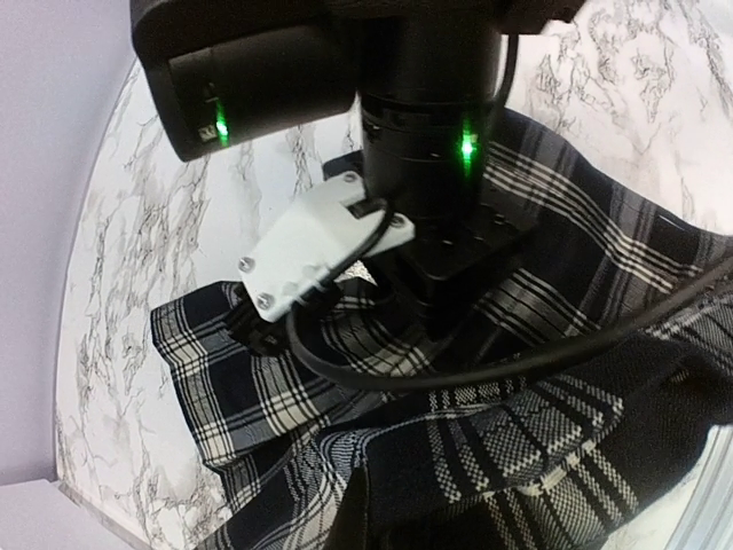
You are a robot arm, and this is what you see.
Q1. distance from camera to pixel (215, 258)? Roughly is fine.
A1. Approx. 33 centimeters

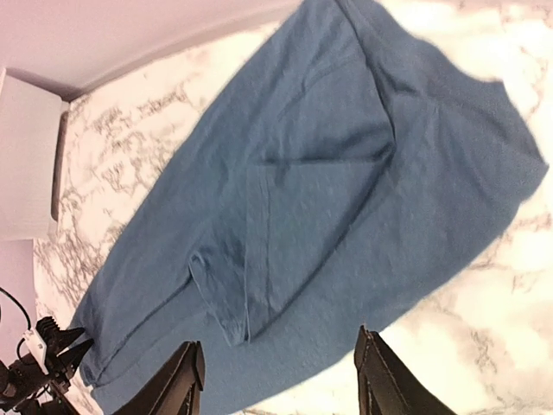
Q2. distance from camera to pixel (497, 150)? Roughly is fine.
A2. Approx. 16 centimeters

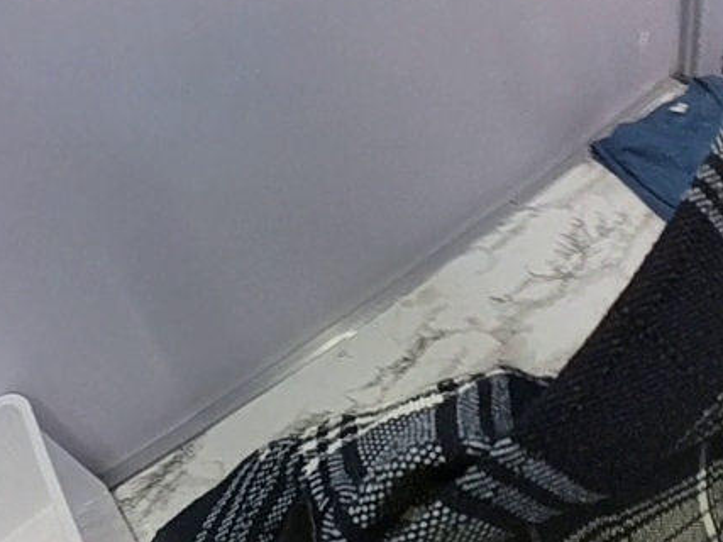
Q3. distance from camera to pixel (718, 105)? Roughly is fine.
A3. Approx. 65 centimeters

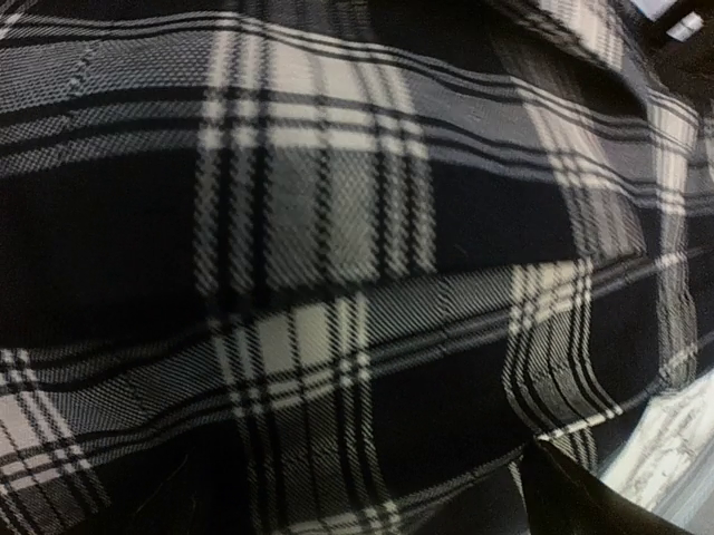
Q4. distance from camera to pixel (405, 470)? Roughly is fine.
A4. Approx. 10 centimeters

